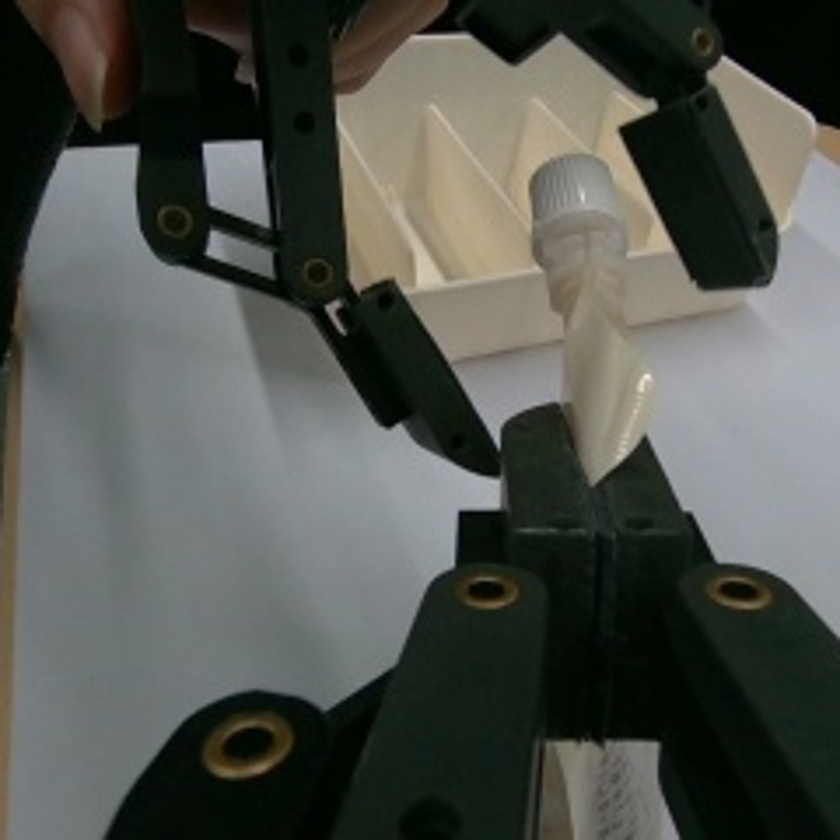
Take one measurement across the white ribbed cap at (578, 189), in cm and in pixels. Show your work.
Actual size: about 1.4 cm
Endpoints: (530, 187), (614, 191)
Apparent size = sqrt((614 - 530)^2 + (191 - 187)^2) = 84 px
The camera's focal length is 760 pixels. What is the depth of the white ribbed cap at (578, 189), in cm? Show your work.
Distance = focal length * actual size / apparent size = 760 * 1.4 / 84 = 12.7 cm
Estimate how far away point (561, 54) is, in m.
0.392
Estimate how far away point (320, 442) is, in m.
0.292
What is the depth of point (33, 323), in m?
0.326
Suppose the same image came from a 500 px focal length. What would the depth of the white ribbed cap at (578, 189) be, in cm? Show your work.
Distance = focal length * actual size / apparent size = 500 * 1.4 / 84 = 8.3 cm
